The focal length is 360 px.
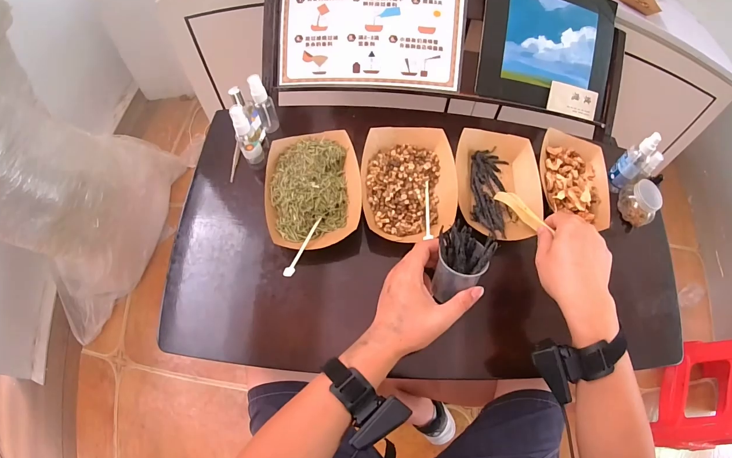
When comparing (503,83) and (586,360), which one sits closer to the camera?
(586,360)

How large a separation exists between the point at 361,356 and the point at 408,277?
9.5 centimetres

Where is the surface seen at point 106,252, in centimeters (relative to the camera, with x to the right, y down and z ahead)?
(-76.2, 4.3, 83.7)

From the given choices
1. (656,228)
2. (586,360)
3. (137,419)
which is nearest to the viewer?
(586,360)

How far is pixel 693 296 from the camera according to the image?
87.0 centimetres

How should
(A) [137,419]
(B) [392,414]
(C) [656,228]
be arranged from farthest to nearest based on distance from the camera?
(A) [137,419] > (C) [656,228] > (B) [392,414]

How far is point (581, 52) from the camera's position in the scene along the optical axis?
475 millimetres

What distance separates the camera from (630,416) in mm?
233

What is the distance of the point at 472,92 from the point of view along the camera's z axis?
548 mm

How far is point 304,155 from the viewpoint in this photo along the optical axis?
46.1 cm

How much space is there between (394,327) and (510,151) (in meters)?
0.318

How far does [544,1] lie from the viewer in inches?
17.52

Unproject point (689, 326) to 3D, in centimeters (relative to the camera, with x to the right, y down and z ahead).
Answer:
(118.9, 31.5, 86.3)

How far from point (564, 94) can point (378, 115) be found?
0.863 meters

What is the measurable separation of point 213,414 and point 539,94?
44.23 inches

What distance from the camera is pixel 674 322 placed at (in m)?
0.384

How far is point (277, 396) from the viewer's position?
0.456 meters

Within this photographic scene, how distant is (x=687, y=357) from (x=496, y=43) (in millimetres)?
998

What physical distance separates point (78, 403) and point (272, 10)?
1342 millimetres

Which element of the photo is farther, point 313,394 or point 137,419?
point 137,419

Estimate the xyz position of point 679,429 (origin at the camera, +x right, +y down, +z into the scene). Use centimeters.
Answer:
(89.1, 53.9, 58.3)

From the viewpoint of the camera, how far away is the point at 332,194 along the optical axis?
0.455 metres
